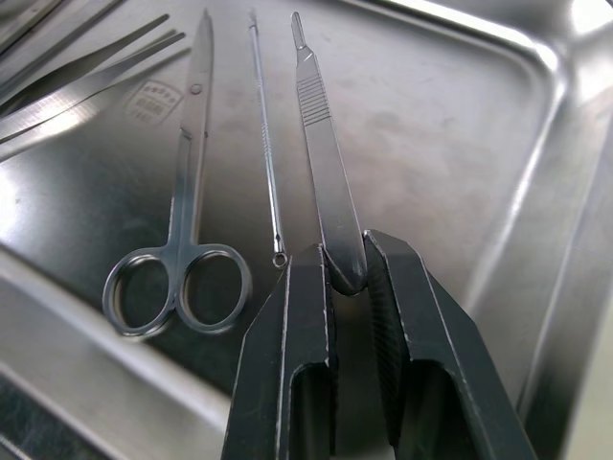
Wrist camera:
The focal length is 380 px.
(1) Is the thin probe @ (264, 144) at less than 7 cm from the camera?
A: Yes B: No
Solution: B
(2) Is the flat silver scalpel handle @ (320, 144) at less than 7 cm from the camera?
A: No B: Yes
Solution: A
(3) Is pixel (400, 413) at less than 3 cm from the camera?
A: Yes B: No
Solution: B
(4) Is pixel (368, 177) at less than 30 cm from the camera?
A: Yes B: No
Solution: A
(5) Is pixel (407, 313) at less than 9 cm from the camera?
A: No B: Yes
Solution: B
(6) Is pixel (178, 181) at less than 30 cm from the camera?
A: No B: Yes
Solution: B
